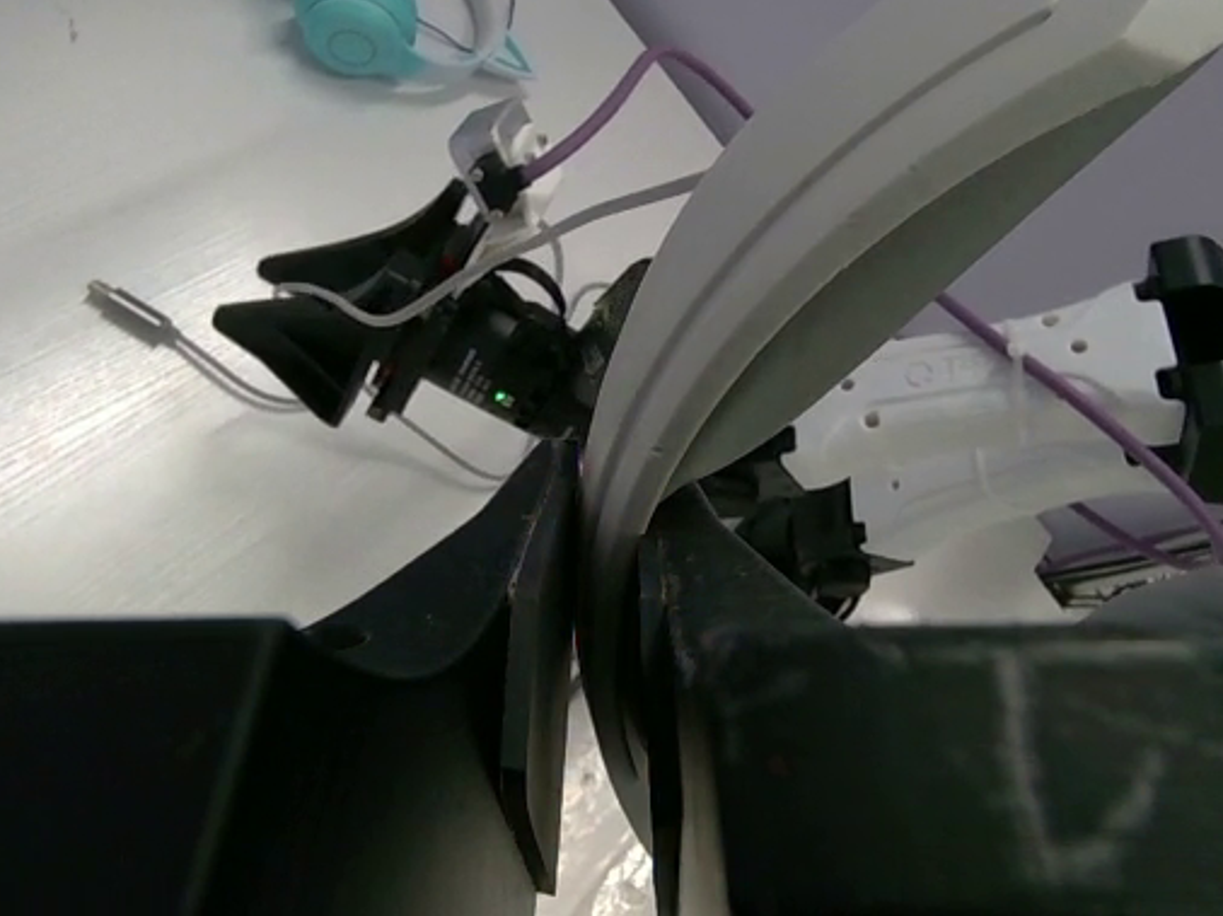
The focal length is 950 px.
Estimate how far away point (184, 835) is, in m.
0.03
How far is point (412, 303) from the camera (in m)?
0.41
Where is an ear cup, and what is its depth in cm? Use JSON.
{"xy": [356, 8], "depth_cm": 65.5}
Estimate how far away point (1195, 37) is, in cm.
8.0
